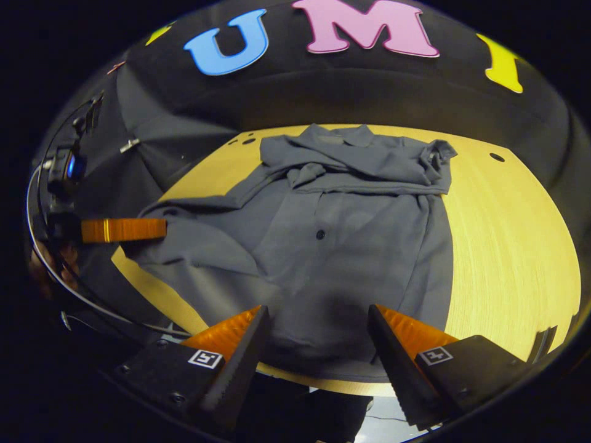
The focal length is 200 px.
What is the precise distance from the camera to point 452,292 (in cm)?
16.8

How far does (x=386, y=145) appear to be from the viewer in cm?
44.1

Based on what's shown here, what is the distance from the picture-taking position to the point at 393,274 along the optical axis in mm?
203

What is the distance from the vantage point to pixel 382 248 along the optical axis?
23.2 centimetres

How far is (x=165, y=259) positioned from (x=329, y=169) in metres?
0.335

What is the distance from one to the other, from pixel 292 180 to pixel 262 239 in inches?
5.86

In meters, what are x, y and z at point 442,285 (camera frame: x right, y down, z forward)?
(0.173, 0.087, 0.176)

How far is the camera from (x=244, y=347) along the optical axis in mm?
82

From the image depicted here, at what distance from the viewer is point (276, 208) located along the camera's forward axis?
33.4cm

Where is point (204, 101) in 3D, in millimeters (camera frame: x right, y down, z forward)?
(-363, -521, 564)

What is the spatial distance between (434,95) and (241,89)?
637 mm

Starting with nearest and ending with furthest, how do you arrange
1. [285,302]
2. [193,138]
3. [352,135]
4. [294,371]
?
[294,371], [285,302], [352,135], [193,138]

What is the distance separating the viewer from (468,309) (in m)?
0.144

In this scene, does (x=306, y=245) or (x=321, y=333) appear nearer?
(x=321, y=333)

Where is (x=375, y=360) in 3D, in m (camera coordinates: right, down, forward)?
(0.071, 0.150, 0.131)

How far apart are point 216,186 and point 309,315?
0.396 meters

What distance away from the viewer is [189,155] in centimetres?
79.4

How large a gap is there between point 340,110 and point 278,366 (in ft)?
2.433

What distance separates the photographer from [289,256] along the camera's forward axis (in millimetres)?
255

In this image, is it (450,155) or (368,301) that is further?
(450,155)

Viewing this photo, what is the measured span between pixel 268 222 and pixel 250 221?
0.107 feet

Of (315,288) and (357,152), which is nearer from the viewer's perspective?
(315,288)

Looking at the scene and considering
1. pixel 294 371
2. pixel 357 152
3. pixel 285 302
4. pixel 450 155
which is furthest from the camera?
pixel 357 152
